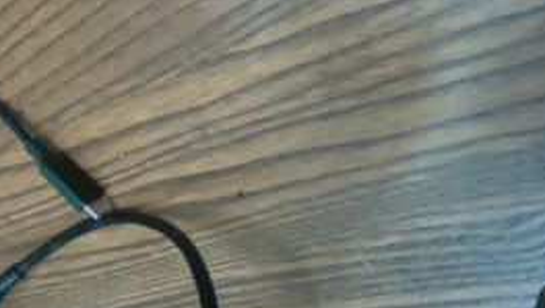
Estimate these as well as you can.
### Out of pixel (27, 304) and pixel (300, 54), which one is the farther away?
pixel (27, 304)

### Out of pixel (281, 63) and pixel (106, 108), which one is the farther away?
pixel (106, 108)

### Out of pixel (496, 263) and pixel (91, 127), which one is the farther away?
pixel (91, 127)

